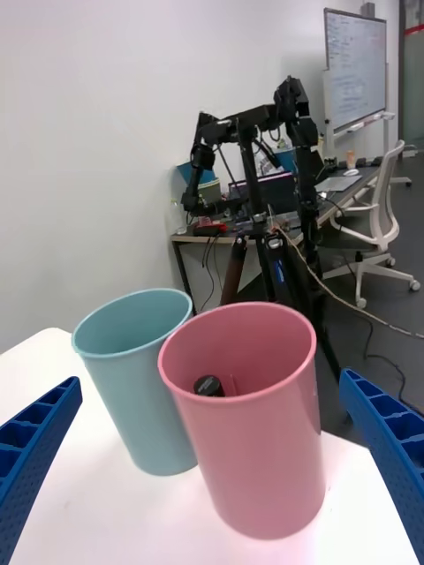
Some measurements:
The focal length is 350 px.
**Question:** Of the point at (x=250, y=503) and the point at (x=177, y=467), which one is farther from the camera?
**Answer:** The point at (x=177, y=467).

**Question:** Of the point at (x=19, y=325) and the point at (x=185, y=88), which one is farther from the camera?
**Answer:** The point at (x=185, y=88).

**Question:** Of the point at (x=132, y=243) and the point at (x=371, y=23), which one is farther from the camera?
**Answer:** The point at (x=371, y=23).

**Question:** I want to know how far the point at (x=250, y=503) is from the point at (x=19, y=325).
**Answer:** 1.39 meters.

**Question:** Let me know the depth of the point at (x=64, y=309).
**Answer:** 1.60 meters.

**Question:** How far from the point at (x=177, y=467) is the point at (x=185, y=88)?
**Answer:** 2.04 meters.

